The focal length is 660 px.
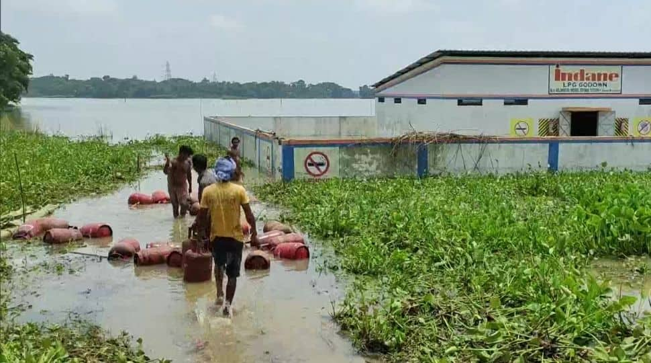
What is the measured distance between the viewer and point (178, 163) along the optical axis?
11.2 metres

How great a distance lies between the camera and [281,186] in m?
15.0

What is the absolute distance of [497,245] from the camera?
28.6 ft

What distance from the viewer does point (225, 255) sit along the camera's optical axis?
678 cm

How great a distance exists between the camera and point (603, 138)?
17406 millimetres

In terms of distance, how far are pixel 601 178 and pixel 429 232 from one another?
293 inches

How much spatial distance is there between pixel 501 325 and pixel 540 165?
40.6 ft

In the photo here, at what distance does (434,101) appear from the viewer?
25.0 meters

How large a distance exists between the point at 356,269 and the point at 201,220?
228cm

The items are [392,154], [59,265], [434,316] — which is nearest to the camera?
[434,316]

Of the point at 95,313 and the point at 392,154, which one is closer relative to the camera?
the point at 95,313

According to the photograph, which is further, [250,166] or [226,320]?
[250,166]

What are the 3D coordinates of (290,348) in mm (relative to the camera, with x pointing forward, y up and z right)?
(5875, -1483, -313)

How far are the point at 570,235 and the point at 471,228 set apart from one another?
4.30ft

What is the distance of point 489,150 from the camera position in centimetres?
1688

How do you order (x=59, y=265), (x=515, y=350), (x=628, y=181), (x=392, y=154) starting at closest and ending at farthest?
(x=515, y=350) → (x=59, y=265) → (x=628, y=181) → (x=392, y=154)

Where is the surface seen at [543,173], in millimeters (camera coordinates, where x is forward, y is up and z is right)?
(15875, 185, 5250)

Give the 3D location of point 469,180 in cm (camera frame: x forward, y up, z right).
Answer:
(1506, 2, 328)

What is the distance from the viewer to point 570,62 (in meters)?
24.7

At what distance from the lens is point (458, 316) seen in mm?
6250

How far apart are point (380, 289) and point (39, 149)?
17.5 m

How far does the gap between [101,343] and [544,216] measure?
7216 mm

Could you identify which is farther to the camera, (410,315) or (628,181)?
(628,181)
